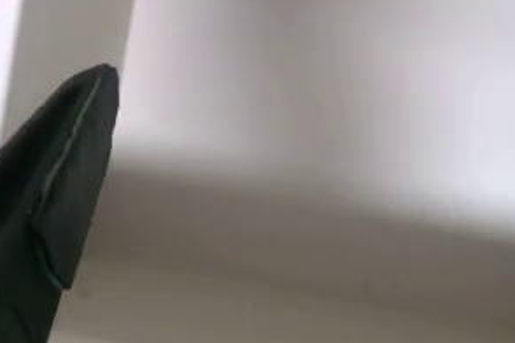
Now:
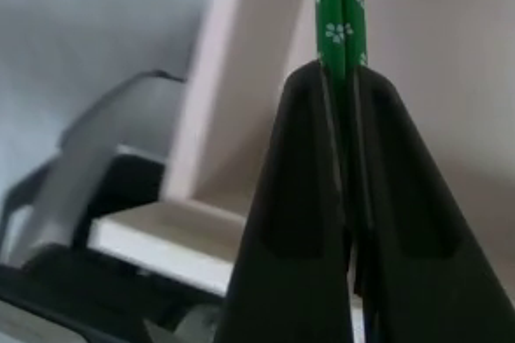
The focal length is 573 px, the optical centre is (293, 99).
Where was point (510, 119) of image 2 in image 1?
[384, 146]
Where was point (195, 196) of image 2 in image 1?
out of view
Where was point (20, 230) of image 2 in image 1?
out of view
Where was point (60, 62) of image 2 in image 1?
out of view
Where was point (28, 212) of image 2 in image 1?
out of view
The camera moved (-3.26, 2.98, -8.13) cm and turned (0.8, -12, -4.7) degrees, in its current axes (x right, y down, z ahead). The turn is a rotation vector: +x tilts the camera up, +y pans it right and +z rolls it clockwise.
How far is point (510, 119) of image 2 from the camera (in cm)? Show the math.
Match in image 1: (384, 146)
Lens distortion: small
Without the rotation = (384, 146) rotated by (-0.8, 12, 4.7) degrees = (508, 170)
Parallax in y = 170 - 119 = 51 px
Pixels from centre = 170 - 99 = 71 px
Depth = (focal length · move down - pixels from centre · move ahead) / parallax = (573 · 2.98 - 71 · (-8.13)) / 51 = (1707.54 - (-577.23)) / 51 = 2284.77 / 51 = 44.8 cm
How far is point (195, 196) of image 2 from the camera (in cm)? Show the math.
Match in image 1: out of view, so can't triangulate
Depth ≈ 36.4 cm
